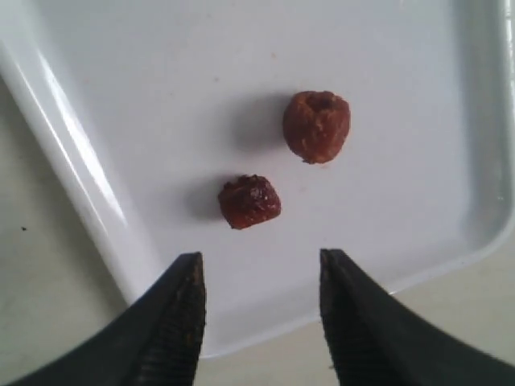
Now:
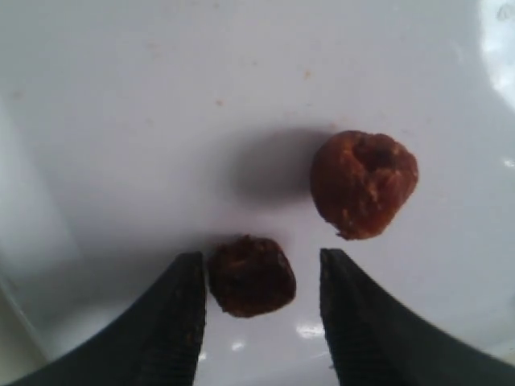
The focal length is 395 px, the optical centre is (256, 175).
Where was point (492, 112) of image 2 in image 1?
[409, 74]
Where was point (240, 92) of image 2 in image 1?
[229, 70]
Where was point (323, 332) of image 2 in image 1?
[308, 252]
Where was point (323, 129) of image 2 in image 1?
[289, 93]
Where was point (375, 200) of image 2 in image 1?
[321, 130]
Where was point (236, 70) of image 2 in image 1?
[225, 56]
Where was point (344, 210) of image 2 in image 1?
[303, 140]
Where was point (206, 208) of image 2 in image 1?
[213, 155]
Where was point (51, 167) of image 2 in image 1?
[109, 129]
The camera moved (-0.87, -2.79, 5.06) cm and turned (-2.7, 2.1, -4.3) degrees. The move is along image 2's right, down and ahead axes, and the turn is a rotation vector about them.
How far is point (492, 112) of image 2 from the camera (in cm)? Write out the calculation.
Same point in image 1: (409, 74)
Lens distortion: small
Without the rotation = (409, 74) rotated by (2.7, -2.1, 4.3) degrees = (402, 67)
Parallax in x = 402 - 492 = -90 px
Pixels from centre = 402 - 256 = 146 px
Depth = (focal length * move right - pixels from centre * move ahead) / parallax = (395 * (-0.87) - 146 * 5.06) / (-90) = (-343.65 - 738.76) / (-90) = -1082.41 / (-90) = 12.0 cm
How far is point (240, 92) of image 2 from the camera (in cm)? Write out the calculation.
Same point in image 1: (229, 70)
Lens distortion: small
Without the rotation = (229, 70) rotated by (2.7, -2.1, 4.3) degrees = (223, 47)
Parallax in y = 47 - 92 = -45 px
Pixels from centre = 47 - 175 = -128 px
Depth = (focal length * move down - pixels from centre * move ahead) / parallax = (395 * (-2.79) - (-128) * 5.06) / (-45) = (-1102.05 - (-647.68)) / (-45) = -454.37 / (-45) = 10.1 cm
